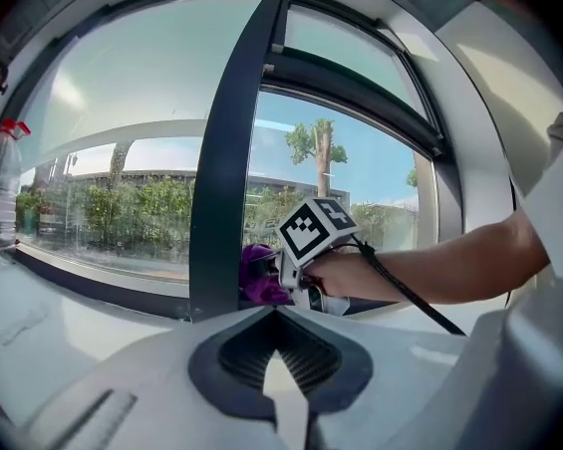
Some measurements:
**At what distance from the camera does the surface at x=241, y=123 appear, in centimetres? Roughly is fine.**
~21 cm

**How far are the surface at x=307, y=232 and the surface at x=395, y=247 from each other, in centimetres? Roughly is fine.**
~58 cm

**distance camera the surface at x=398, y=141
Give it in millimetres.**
~531 mm

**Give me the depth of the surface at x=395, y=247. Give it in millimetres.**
~549 mm

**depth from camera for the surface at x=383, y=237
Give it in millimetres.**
~532 mm

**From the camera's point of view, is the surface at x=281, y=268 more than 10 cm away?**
Yes

